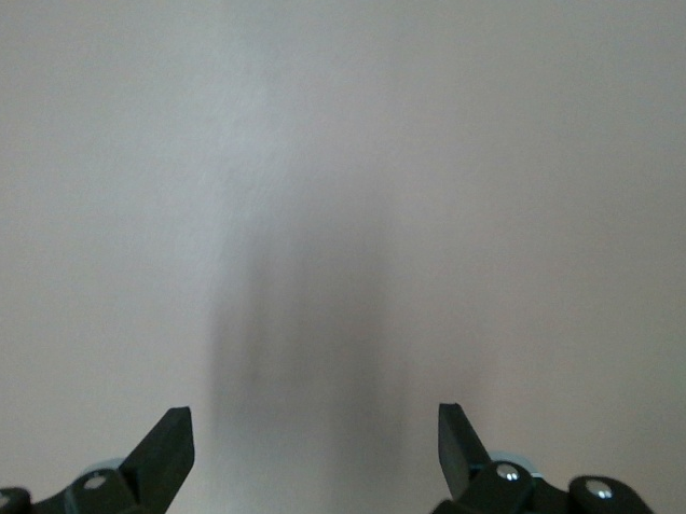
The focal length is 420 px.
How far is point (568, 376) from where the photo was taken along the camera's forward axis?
40.2 centimetres

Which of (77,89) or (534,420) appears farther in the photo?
(534,420)

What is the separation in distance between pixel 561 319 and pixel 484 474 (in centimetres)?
33.8

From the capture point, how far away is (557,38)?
1.229 ft

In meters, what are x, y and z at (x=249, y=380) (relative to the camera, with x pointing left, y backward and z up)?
(0.079, -0.353, -0.105)

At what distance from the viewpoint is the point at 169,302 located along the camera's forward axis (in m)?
0.338

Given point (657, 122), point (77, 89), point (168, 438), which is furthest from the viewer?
point (657, 122)

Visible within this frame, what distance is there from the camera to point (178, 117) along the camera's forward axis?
32.8 cm

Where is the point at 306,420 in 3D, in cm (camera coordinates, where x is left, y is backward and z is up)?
(3.2, -36.3, -14.3)

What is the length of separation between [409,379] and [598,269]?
212 mm

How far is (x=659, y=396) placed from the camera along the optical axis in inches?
16.57

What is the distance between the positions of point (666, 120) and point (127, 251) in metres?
0.504

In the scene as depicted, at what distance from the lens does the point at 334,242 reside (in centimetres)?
35.6

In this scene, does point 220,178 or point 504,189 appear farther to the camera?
point 504,189

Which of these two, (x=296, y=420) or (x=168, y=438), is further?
(x=296, y=420)

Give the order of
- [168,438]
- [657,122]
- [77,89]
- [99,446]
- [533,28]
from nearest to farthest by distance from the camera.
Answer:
[168,438] < [77,89] < [99,446] < [533,28] < [657,122]

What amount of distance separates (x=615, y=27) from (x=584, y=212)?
0.568ft

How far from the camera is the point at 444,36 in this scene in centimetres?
35.8

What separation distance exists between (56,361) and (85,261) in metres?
0.083

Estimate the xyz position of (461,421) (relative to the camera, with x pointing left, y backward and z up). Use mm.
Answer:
(-38, -133, -53)

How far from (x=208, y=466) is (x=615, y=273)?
416 millimetres

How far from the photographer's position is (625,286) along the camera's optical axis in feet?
1.328

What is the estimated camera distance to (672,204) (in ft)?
1.335
